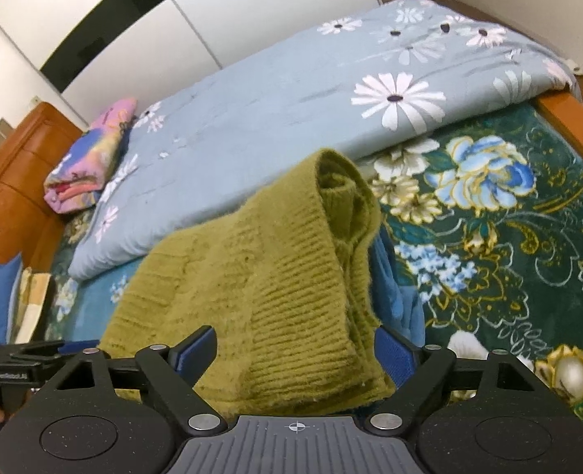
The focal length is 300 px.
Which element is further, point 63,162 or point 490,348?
point 63,162

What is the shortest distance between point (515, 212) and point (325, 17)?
1631mm

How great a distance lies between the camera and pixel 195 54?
1.593m

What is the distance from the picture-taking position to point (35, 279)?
940 millimetres

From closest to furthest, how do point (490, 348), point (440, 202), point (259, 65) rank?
point (490, 348)
point (440, 202)
point (259, 65)

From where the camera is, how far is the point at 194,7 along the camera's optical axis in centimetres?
134.8

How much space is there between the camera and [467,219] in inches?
16.97

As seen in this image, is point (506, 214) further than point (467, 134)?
No

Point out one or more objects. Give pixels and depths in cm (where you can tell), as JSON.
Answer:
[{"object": "folded pink patterned cloth", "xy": [87, 160], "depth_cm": 121.3}, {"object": "wooden headboard", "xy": [9, 201]}]

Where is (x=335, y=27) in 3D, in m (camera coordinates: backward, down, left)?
(-1.121, -0.930, -0.187)

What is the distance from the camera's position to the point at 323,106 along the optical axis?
69.3 centimetres

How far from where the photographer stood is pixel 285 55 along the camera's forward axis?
110.5cm

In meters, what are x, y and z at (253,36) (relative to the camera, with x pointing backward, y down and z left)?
(-1.537, -1.190, 0.225)

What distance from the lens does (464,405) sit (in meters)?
0.055

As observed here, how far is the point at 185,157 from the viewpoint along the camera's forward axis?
36.29 inches

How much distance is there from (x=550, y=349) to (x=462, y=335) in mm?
129

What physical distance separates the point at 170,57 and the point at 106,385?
204.4cm

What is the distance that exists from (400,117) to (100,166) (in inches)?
52.56
